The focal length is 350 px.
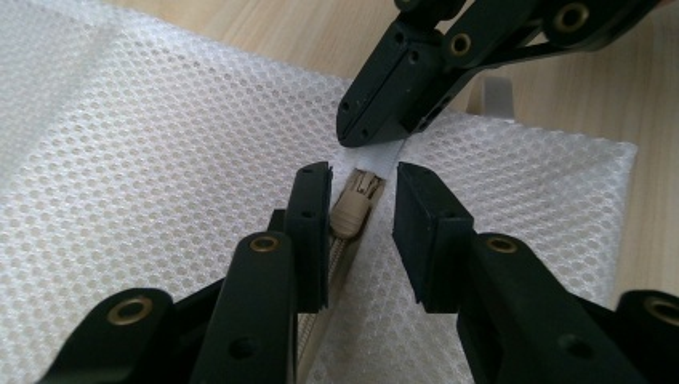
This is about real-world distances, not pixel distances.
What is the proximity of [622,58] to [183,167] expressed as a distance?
18.6 centimetres

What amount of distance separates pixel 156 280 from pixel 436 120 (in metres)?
0.102

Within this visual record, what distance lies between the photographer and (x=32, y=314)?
100mm

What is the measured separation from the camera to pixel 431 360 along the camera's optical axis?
101mm

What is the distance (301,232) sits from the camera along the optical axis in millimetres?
72

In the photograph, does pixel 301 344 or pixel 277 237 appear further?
pixel 301 344

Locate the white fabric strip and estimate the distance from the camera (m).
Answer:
[378,164], 0.114 m

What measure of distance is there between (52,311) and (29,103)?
0.077 metres

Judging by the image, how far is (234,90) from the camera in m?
0.130

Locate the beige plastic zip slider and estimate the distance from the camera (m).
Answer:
[354, 208], 0.110 m

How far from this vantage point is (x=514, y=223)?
0.107 meters

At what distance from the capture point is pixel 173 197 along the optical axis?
11.5 cm

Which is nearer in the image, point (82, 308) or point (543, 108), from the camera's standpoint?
point (82, 308)

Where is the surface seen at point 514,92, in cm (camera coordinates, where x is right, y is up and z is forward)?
(7.1, 4.0, 13.9)

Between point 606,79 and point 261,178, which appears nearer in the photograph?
point 261,178

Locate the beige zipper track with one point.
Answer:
(330, 277)

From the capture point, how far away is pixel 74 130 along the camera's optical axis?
12.1cm

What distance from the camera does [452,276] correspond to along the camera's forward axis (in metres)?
0.071

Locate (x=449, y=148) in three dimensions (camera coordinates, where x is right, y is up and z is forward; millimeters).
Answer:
(37, 14, 114)

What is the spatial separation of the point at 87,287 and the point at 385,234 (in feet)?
0.298
